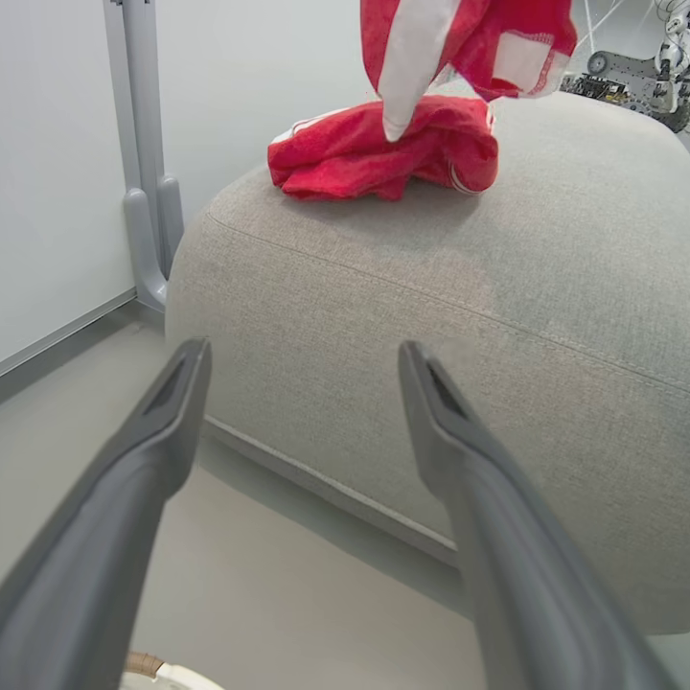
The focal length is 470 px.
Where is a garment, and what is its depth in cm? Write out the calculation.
Position in the image: (334, 161)
Endpoints: (268, 160), (495, 141)
Size in pixels = √((495 − 268)² + (160 − 141)²) = 228 px
Actual size ≈ 18.3 cm
Depth = focal length × actual size / size in pixels = 470 × 18.3 / 228 = 37.7 cm
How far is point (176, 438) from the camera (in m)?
0.080
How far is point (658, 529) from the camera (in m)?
0.315
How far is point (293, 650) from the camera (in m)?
0.437
